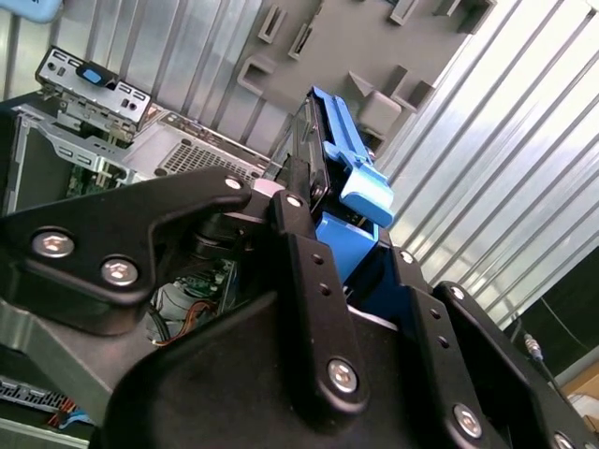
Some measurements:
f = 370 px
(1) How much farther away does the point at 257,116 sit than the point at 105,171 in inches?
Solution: 5.8 in
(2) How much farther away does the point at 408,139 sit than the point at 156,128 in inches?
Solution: 3.1 in
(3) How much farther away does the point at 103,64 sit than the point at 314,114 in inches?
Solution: 8.8 in
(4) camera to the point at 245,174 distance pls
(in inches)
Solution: 16.0 in
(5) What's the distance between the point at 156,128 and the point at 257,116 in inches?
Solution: 4.8 in
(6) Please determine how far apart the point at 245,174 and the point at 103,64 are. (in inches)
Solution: 8.4 in
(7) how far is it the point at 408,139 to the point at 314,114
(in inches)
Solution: 11.9 in
